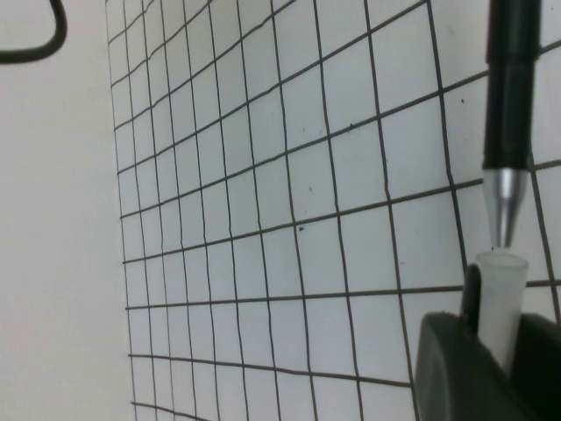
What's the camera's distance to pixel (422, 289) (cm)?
27.0cm
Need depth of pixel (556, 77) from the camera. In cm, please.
22.1cm
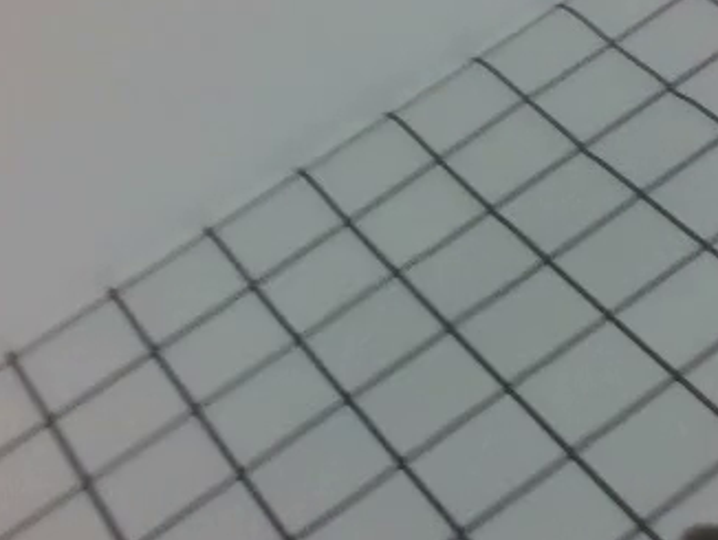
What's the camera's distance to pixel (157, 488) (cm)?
50.6cm
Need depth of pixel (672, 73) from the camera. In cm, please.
57.4cm
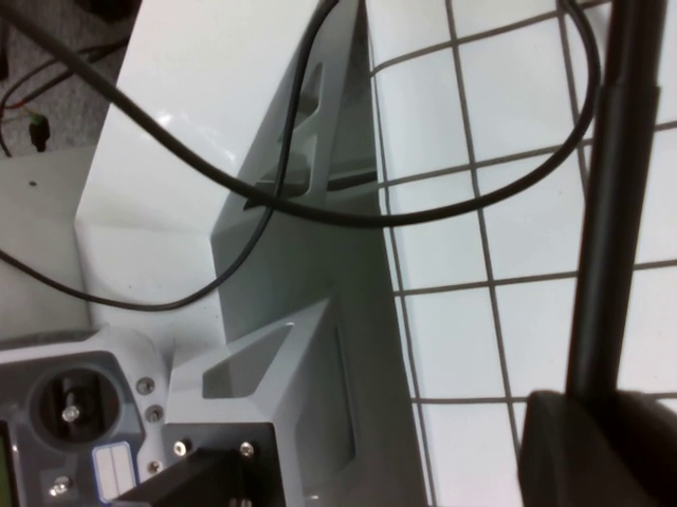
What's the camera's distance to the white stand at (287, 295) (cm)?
52.7cm
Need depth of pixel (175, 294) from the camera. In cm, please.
48.0cm
